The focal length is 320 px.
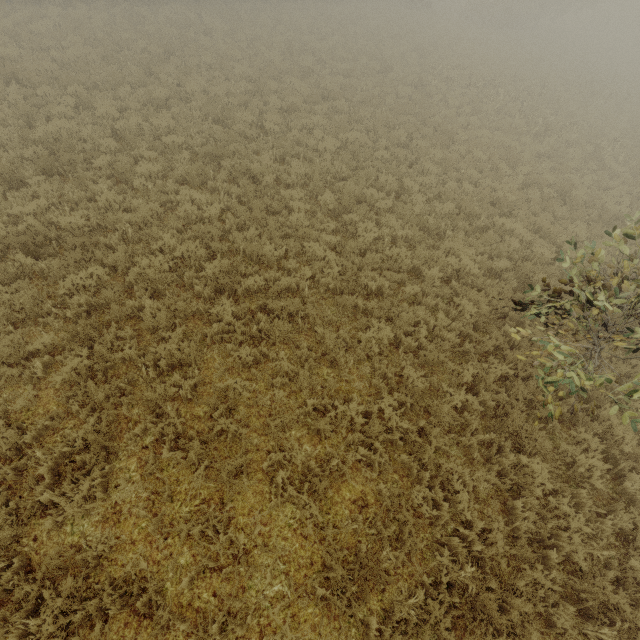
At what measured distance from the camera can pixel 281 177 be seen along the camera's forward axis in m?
10.1

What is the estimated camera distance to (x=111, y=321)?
20.6 ft

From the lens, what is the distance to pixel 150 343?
6.23 meters

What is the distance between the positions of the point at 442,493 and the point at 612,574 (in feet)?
8.99

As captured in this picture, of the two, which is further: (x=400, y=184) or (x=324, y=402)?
(x=400, y=184)

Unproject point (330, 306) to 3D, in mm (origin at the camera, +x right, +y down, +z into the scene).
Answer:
(245, -316, 7480)

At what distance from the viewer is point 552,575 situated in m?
4.54

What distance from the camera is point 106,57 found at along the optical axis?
12875 millimetres

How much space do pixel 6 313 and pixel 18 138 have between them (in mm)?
6959

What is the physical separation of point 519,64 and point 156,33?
83.9 feet

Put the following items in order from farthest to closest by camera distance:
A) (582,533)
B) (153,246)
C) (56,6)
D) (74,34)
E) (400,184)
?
(56,6) > (74,34) > (400,184) > (153,246) > (582,533)

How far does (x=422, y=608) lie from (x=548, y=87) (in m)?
28.4

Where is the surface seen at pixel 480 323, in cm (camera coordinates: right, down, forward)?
(380, 8, 758)

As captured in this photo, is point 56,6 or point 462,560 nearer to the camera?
point 462,560

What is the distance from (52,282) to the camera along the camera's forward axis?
21.5 feet

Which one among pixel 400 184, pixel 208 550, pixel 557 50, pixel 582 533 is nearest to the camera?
pixel 208 550

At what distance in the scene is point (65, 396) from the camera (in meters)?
5.29

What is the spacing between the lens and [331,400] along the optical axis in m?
6.06

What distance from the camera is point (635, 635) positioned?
4516 mm

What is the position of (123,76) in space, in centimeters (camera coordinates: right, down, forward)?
(-766, -949, 1248)

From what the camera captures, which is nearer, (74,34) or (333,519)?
(333,519)

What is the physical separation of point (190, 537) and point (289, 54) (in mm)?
22179
